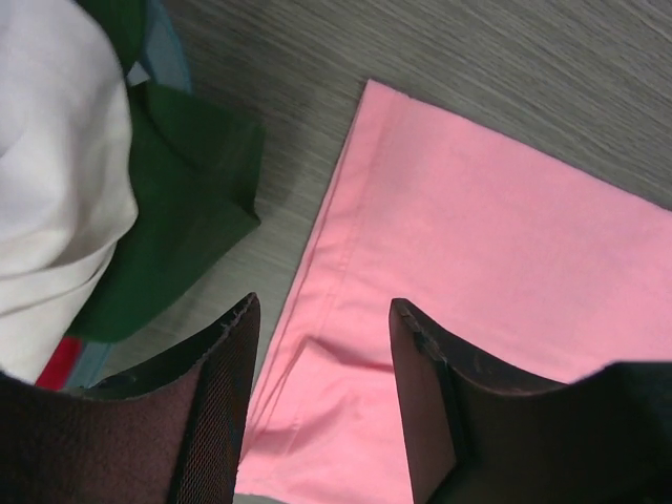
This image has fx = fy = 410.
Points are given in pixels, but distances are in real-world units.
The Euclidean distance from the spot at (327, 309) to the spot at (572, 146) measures 176 mm.
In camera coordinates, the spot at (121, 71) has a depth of 150 mm.
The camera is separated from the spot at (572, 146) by 238 mm.
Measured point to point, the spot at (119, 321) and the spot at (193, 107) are 95 mm apart.
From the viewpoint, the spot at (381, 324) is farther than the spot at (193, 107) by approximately 121 mm.
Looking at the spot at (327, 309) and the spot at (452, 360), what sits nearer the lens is the spot at (452, 360).
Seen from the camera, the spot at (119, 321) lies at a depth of 174 mm.
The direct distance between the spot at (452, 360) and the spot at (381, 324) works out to 185 mm.
